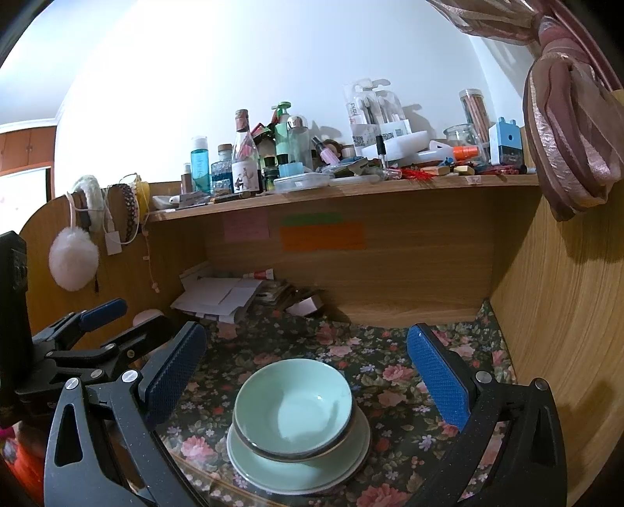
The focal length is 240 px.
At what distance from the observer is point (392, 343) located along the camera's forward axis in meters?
0.504

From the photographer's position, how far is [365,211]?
0.514 meters

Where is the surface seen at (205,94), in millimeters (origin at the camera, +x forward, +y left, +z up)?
(563, 306, 502)

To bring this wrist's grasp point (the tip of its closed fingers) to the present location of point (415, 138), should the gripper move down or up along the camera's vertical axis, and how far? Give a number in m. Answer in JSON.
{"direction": "up", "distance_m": 0.233}

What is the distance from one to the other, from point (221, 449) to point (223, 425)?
0.161ft

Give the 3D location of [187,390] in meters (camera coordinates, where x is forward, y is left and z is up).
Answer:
(0.386, 0.236, -0.261)

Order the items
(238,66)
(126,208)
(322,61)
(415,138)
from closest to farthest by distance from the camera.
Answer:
(415,138)
(126,208)
(322,61)
(238,66)

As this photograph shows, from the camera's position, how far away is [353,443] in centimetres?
23.9

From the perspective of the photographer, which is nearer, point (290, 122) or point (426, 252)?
point (290, 122)

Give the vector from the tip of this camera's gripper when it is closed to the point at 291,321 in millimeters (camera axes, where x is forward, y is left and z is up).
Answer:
(392, 34, -101)

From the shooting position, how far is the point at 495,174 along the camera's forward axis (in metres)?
0.232

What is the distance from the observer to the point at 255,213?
1.980 ft

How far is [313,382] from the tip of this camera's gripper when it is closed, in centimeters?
22.1

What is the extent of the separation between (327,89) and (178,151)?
499 millimetres

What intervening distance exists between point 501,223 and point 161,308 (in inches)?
31.53

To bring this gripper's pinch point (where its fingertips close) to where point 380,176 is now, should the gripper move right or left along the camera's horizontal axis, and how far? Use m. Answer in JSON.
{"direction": "right", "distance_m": 0.096}

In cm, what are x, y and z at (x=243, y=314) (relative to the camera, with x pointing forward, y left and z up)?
(50.1, 13.4, -11.9)

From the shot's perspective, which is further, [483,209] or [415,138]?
[483,209]

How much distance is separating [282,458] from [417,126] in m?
0.618

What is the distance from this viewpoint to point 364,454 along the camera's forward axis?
220 millimetres

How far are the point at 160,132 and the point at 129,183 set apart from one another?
38.6cm

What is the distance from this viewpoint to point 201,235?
676 mm

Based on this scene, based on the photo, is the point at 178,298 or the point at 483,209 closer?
the point at 483,209

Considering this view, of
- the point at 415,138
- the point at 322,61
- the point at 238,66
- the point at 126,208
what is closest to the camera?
the point at 415,138

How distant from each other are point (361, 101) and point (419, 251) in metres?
0.345

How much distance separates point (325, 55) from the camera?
0.437m

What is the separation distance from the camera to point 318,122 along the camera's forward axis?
50.0cm
